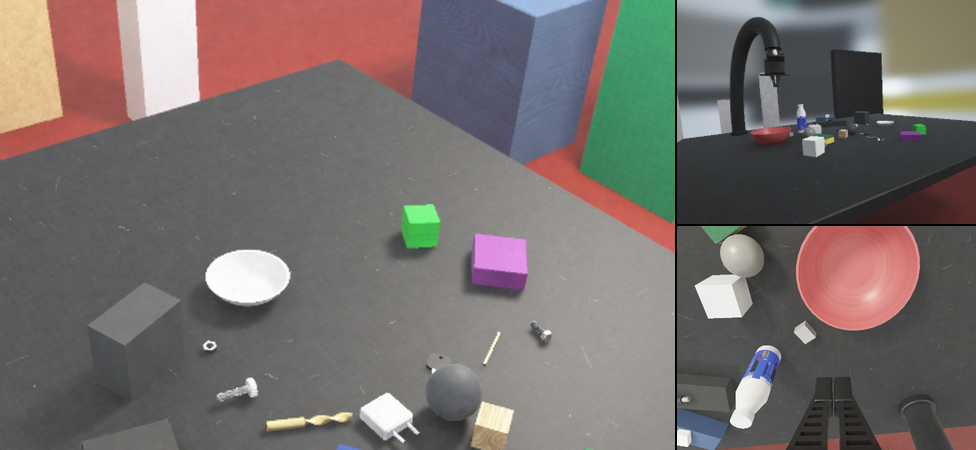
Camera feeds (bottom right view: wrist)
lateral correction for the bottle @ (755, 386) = Left: 12.2 centimeters
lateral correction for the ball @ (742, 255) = Left: 11.7 centimeters
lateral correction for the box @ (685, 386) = Left: 30.7 centimeters
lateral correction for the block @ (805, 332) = Left: 5.0 centimeters
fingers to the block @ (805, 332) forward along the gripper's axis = 22.6 centimeters
